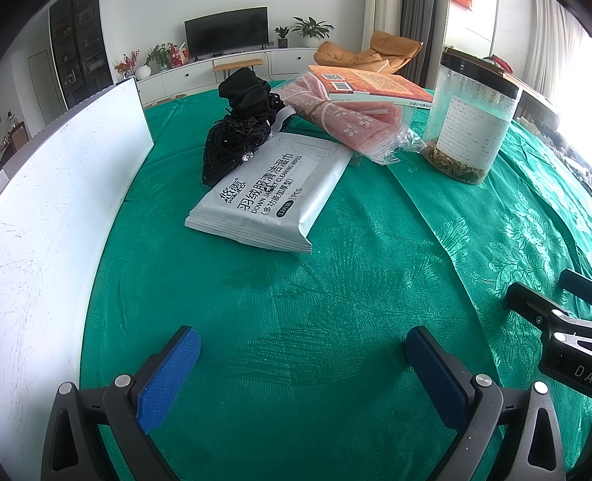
- less depth (the spot at column 114, row 229 vs the spot at column 348, row 335): The spot at column 348, row 335.
- less depth (the spot at column 414, row 300 vs the spot at column 157, row 120): The spot at column 414, row 300.
- less depth (the spot at column 334, row 94 vs the spot at column 322, row 187): The spot at column 322, row 187.
- distance from camera to the spot at column 220, row 235: 148 mm.
- the spot at column 220, row 235 to the spot at column 414, row 300 straight line: 122 mm.
